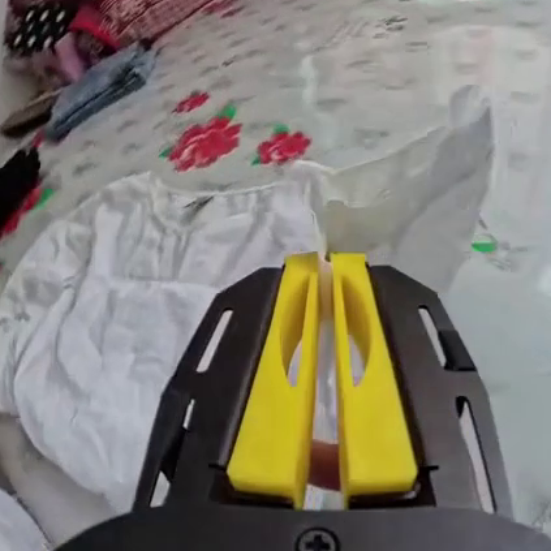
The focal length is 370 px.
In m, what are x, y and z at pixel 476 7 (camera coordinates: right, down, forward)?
(0.498, -0.684, 0.690)

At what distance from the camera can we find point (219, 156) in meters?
0.643

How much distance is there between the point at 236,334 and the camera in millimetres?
89

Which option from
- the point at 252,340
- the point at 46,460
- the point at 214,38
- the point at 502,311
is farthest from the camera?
the point at 214,38

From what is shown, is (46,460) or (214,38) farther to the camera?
(214,38)

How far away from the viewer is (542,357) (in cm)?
28.7

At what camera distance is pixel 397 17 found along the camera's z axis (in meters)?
0.761

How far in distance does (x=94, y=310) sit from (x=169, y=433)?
0.470 m

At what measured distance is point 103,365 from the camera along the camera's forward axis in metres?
0.411

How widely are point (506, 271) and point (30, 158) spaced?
1.142 metres

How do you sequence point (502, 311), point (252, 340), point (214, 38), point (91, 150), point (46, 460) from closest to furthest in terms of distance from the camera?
point (252, 340)
point (502, 311)
point (46, 460)
point (91, 150)
point (214, 38)

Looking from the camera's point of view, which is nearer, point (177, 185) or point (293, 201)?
point (293, 201)

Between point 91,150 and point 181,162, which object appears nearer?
point 181,162

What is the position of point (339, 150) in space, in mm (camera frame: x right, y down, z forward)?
(97, -194, 541)

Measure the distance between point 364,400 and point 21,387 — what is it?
48.8 centimetres

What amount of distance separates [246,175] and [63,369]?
0.396 metres

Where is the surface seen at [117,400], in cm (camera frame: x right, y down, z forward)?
(-17.7, 13.9, 37.8)

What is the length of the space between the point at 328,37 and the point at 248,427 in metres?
0.968

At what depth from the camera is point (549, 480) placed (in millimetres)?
231

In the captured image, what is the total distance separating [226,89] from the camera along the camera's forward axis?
2.624ft

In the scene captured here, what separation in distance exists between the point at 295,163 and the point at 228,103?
1.145 ft

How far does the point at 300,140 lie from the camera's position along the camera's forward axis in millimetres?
589

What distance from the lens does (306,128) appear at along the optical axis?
602mm
